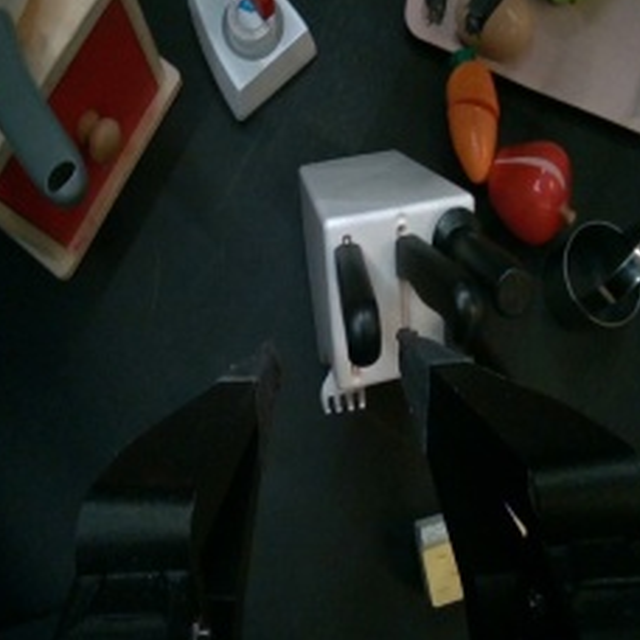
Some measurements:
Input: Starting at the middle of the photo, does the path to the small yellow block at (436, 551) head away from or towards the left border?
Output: away from
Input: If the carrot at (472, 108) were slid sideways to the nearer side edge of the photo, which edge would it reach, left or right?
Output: right
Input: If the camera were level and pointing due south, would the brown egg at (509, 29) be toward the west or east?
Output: west
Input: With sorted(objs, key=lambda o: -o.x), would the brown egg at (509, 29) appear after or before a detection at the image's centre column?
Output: before
